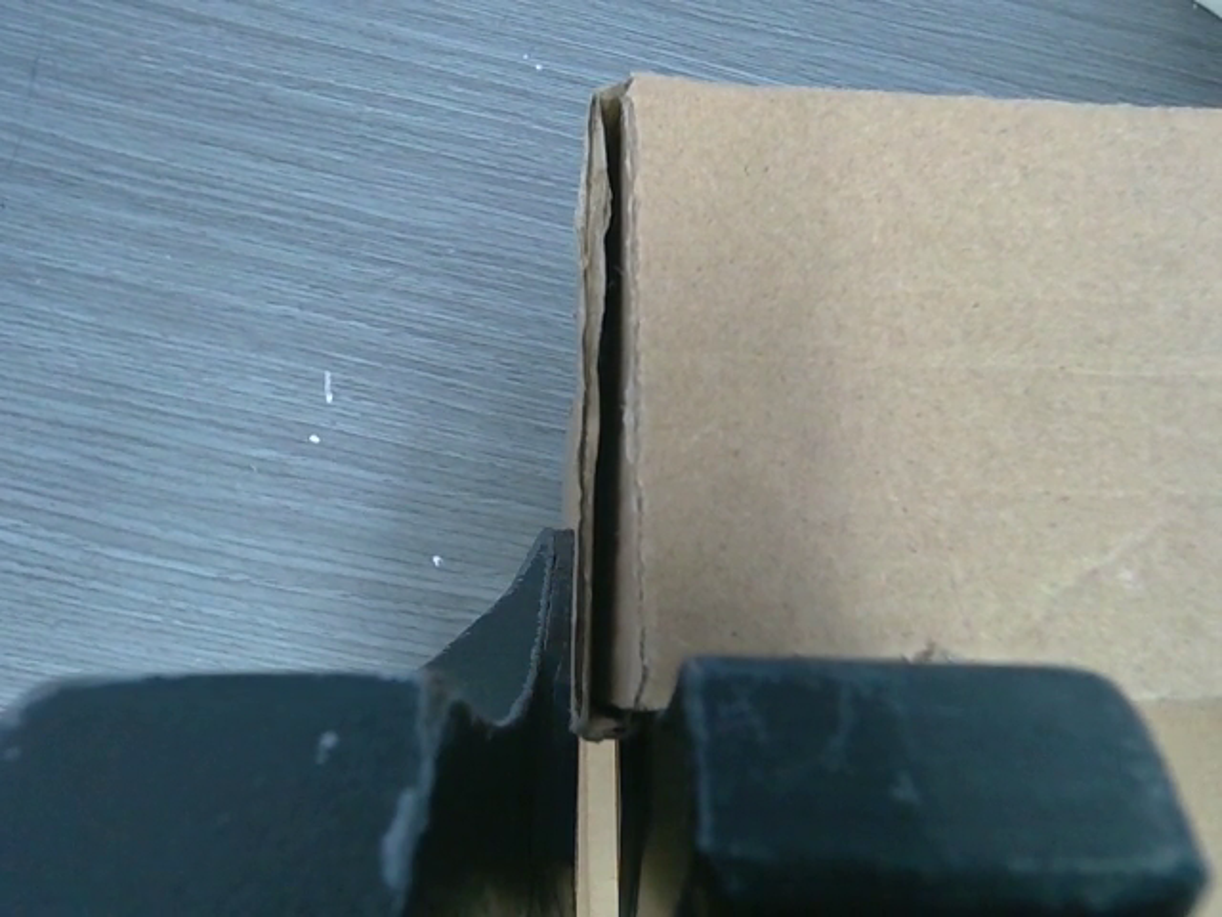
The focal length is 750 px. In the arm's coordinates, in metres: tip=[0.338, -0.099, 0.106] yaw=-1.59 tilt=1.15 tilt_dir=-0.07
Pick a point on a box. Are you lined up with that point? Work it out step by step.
Box: pixel (902, 400)
Where the gripper would land if lowered straight down: (596, 554)
Gap right in the picture ≈ 0.016 m
Gap up in the picture ≈ 0.000 m
Picture right, in the arm's axes = (cos(yaw), sin(yaw)) = (cos(-1.59), sin(-1.59)) = (-0.019, -1.000)
Picture up, in the arm's axes = (-sin(yaw), cos(yaw)) = (1.000, -0.019)
Move = gap right · picture right + gap up · picture up = 0.016 · (-0.019, -1.000) + 0.000 · (1.000, -0.019) = (0.000, -0.016) m
Target = tip + move = (0.338, -0.099) + (0.000, -0.016) = (0.338, -0.115) m
Distance to move = √(0.000² + (-0.016)²) = 0.016 m
Lined up (within 0.02 m)? 0.016 < 0.02, so yes
